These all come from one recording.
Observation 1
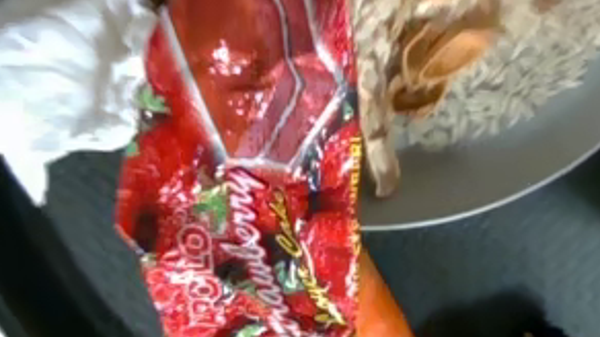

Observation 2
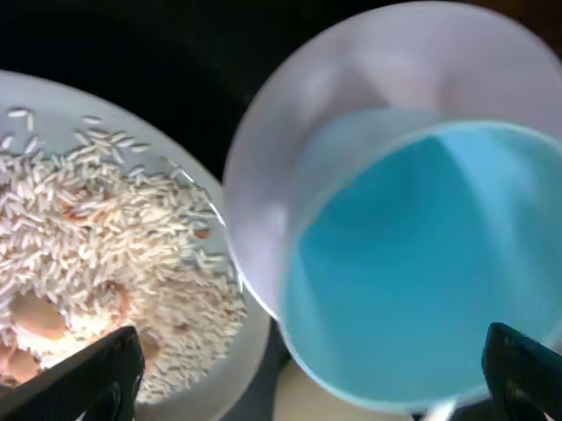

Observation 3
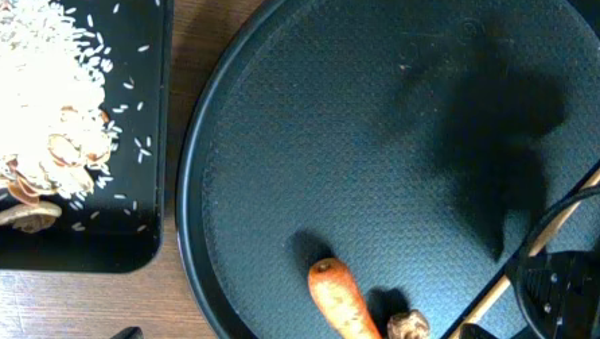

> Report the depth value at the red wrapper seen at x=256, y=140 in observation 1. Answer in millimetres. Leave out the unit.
146
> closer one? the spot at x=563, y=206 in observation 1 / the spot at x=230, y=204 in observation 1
spot at x=230, y=204 in observation 1
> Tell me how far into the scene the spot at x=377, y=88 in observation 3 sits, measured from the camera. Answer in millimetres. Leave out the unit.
295
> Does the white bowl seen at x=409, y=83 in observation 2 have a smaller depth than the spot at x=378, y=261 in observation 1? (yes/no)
yes
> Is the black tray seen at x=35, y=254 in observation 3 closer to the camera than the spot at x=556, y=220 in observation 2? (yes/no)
no
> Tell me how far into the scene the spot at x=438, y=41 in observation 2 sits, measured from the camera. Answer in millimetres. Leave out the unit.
113
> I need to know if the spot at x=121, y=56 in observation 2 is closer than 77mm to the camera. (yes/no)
no
